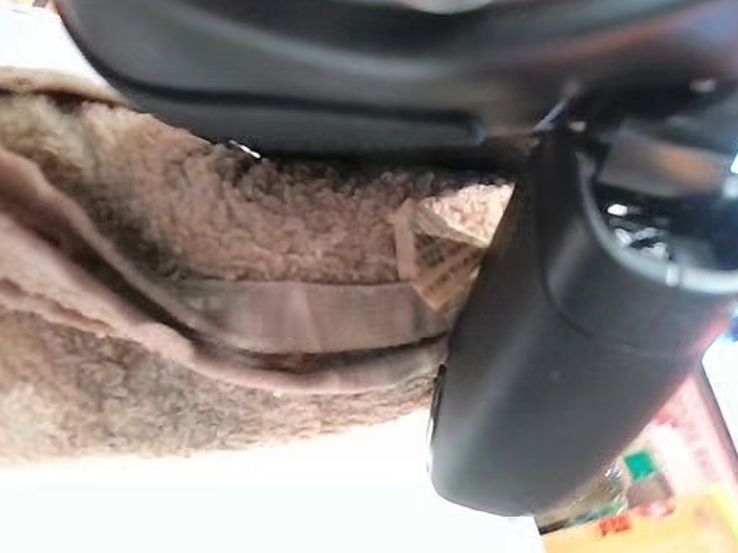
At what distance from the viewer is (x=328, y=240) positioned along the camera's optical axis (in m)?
0.09

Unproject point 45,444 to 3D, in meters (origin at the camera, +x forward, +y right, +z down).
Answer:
(0.116, -0.081, 0.043)

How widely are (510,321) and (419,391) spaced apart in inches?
1.42

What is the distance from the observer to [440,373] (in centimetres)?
9.1

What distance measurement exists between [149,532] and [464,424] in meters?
0.14

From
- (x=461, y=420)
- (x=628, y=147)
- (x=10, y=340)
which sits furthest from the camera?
(x=10, y=340)

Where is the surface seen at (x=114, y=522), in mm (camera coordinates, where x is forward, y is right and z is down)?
(153, -86, 84)

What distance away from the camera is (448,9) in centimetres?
4.9

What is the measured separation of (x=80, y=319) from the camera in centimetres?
10.5

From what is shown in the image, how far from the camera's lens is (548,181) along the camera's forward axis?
0.06 meters

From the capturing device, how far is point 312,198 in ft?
0.28

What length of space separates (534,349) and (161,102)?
67mm

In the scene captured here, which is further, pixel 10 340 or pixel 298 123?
pixel 10 340

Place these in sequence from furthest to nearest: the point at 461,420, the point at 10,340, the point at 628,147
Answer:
the point at 10,340
the point at 461,420
the point at 628,147

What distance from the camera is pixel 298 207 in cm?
8.7

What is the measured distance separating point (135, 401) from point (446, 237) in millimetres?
89

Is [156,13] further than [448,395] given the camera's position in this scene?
No

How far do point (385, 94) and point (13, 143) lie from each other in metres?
0.08

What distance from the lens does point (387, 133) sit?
6.7cm

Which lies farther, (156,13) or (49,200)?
(49,200)

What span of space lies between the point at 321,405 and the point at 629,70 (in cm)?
8.8

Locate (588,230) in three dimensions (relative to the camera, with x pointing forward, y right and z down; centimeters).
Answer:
(5.2, 2.8, -0.6)

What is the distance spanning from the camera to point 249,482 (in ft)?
0.61
